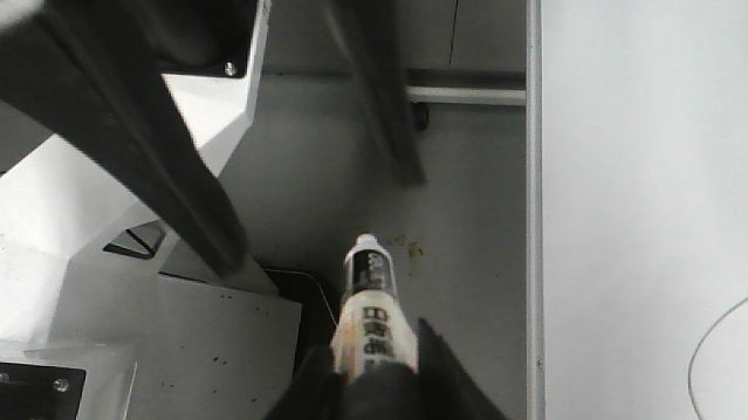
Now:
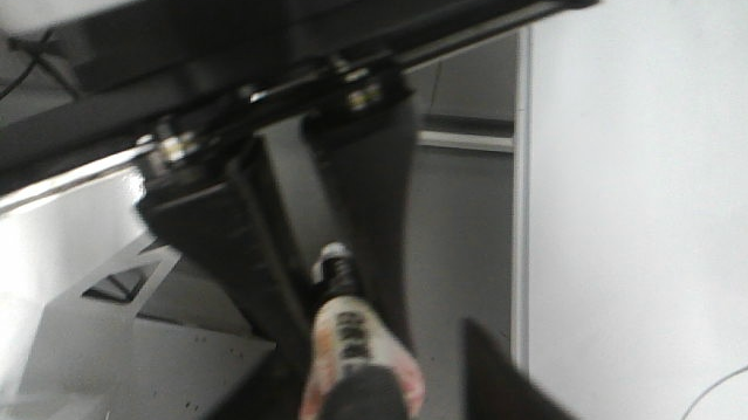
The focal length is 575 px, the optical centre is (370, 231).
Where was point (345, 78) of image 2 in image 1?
moved
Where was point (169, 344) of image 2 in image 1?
[193, 300]
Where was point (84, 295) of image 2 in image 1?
[105, 250]
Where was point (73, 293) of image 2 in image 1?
[94, 247]
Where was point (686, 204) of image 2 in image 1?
[696, 128]
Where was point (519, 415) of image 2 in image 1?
on the gripper
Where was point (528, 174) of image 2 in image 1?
[539, 114]
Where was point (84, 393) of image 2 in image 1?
[112, 343]
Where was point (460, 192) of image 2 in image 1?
[481, 149]
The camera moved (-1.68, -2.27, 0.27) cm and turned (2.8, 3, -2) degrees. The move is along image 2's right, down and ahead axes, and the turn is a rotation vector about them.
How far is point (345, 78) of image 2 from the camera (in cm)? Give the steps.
In image 1: it moved, so can't triangulate
Depth by eye ≈ 11.6 cm
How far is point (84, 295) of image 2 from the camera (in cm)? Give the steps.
In image 1: (105, 250)
Lens distortion: small
Corrected for the turn = (105, 250) rotated by (-2.8, -3, 2) degrees = (66, 269)
Shift in y = 269 - 295 = -26 px
Pixels from centre = 269 - 231 = 38 px
Depth = (focal length * move down - pixels from centre * move ahead) / shift = (575 * (-2.27) - 38 * 0.27) / (-26) = (-1305.25 - 10.26) / (-26) = -1315.51 / (-26) = 50.6 cm
